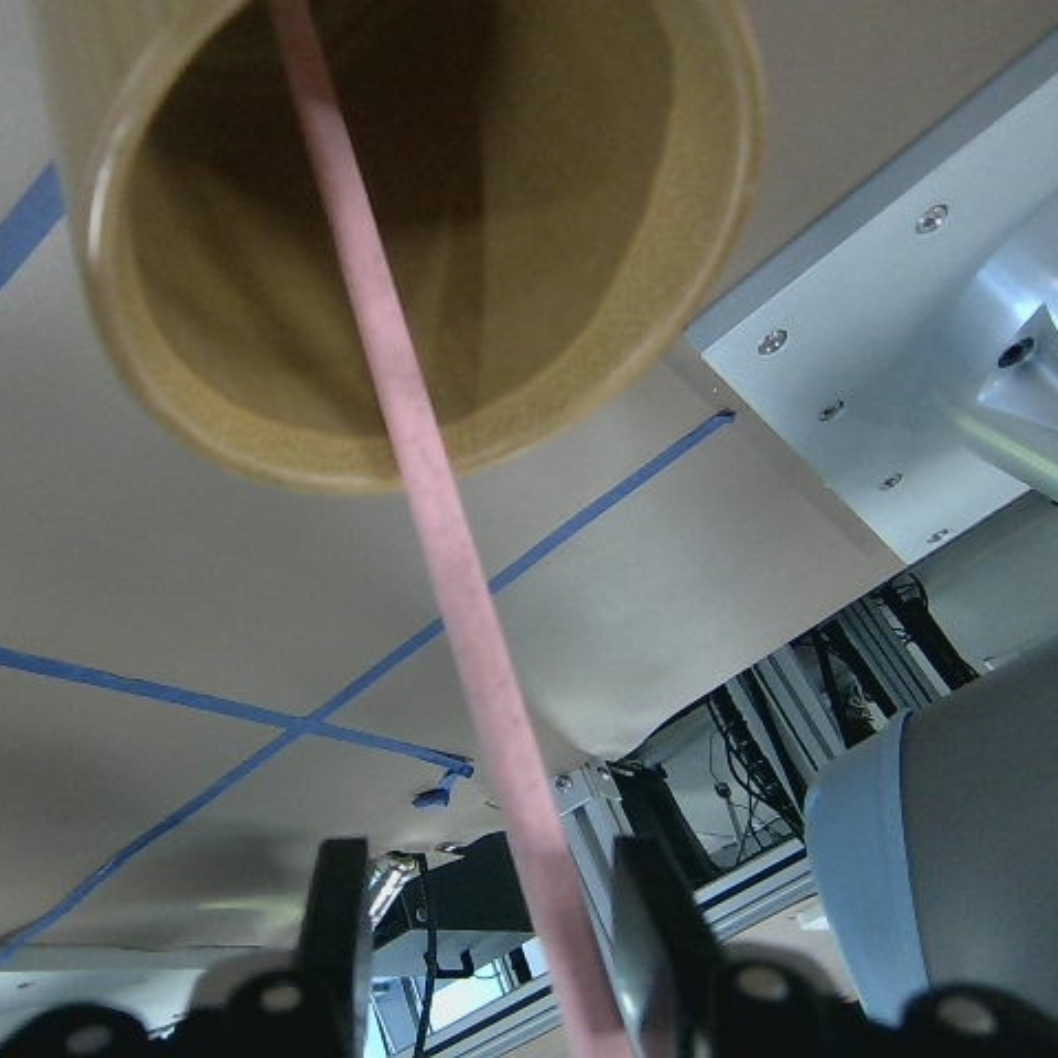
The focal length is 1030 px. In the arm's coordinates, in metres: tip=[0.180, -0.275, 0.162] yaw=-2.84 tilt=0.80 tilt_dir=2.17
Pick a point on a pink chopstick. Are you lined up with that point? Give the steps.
Pink chopstick: pixel (435, 508)
Going straight down, the gripper lands at: (257, 257)
Error right in the picture ≈ 0.002 m
Error up in the picture ≈ 0.057 m (as if seen from straight overhead; perspective puts the point's pixel below the landing spot)
Picture right, in the arm's axes = (cos(yaw), sin(yaw)) = (cos(-2.84), sin(-2.84)) = (-0.955, -0.297)
Picture up, in the arm's axes = (-sin(yaw), cos(yaw)) = (0.297, -0.955)
Move = error right × picture right + error up × picture up = 0.002 × (-0.955, -0.297) + 0.057 × (0.297, -0.955) = (0.015, -0.055) m
New position = tip + move = (0.180, -0.275) + (0.015, -0.055) = (0.195, -0.330) m
Length of the move = √(0.015² + (-0.055)²) = 0.057 m
Lined up (within 0.02 m)? 0.057 ≥ 0.02, so no
